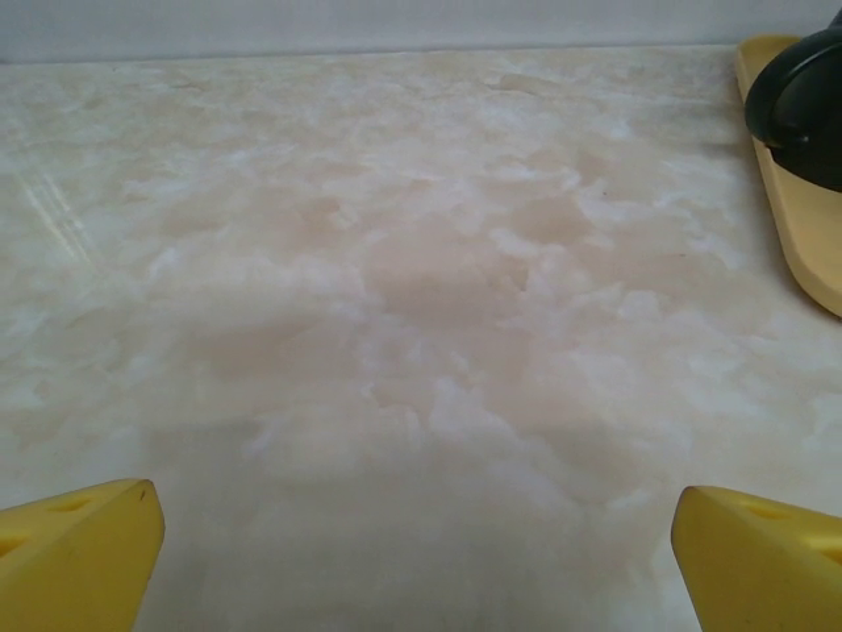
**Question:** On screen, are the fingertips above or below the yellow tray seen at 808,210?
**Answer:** The fingertips appear below the yellow tray seen at 808,210 in the picture.

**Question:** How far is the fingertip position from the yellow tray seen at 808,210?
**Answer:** Close to 257 millimeters.

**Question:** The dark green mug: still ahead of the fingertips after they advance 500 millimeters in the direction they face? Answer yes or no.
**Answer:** no

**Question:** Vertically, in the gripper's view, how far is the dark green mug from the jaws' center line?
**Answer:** I'd say 58 millimeters up.

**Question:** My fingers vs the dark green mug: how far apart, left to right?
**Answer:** Maybe 180 millimeters right.

